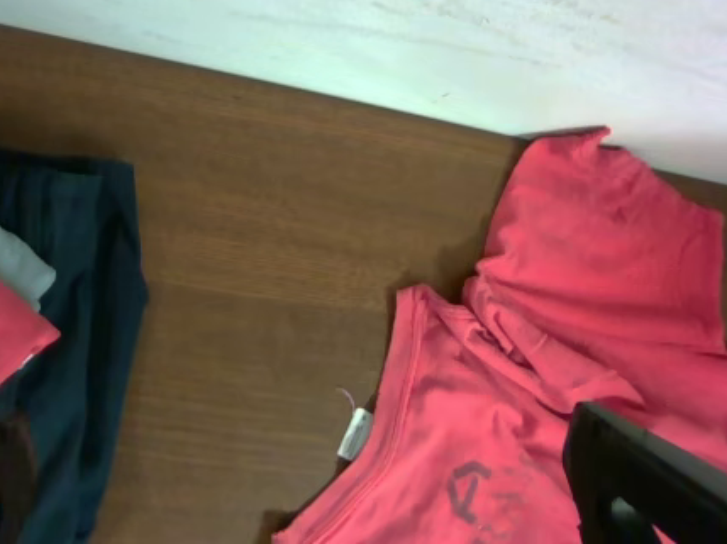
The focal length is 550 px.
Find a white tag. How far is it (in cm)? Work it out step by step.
Position in the image: (356, 436)
Opposite edges: (346, 458), (366, 413)
Size in the image = √((366 − 346)² + (458 − 413)²) = 49 px
Physical size ≈ 3.0 cm
Distance = focal length × physical size ÷ size in the image = 550 × 3.0 ÷ 49 = 33.7 cm
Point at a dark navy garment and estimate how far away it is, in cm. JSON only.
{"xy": [58, 202], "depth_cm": 28.6}
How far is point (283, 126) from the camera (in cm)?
37.5
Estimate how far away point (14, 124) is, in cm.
33.3
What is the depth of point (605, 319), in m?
0.40
